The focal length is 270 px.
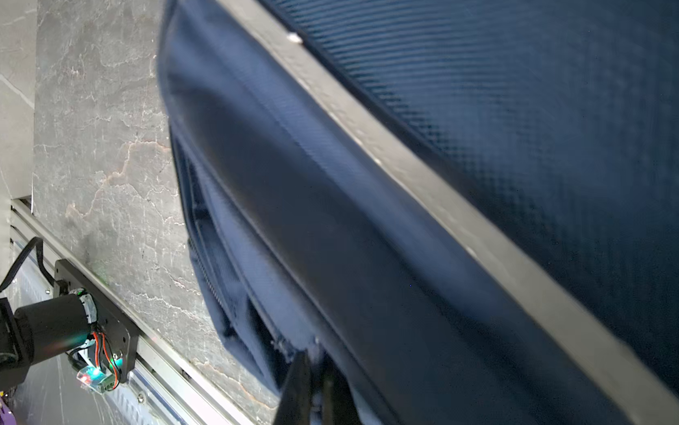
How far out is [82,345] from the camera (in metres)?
0.318

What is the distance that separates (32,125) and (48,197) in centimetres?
16.6

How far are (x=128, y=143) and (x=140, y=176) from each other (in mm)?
40

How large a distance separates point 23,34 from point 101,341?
0.484 meters

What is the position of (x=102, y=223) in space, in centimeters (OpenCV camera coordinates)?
(-29.6, 1.3, 31.7)

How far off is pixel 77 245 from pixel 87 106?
178 mm

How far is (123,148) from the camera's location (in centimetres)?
28.7

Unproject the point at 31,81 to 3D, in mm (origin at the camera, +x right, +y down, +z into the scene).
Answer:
(-525, -210, 419)

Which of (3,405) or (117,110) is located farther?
(3,405)

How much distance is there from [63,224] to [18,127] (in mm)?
226

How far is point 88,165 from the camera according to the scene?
32.3cm

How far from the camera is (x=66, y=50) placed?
1.073 ft

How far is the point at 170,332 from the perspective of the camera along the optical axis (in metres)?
0.272

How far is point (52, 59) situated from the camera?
34.5 centimetres

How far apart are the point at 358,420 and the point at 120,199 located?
35.2 centimetres

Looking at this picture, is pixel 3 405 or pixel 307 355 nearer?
pixel 307 355

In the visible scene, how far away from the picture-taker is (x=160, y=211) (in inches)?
10.46

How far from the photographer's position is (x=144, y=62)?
26.1 centimetres

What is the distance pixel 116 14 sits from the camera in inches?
10.85

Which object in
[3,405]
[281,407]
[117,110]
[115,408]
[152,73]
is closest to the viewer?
[281,407]

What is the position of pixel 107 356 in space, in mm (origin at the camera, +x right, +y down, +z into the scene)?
(-275, 160, 303)

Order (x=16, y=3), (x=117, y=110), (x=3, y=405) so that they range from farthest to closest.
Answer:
1. (x=3, y=405)
2. (x=16, y=3)
3. (x=117, y=110)
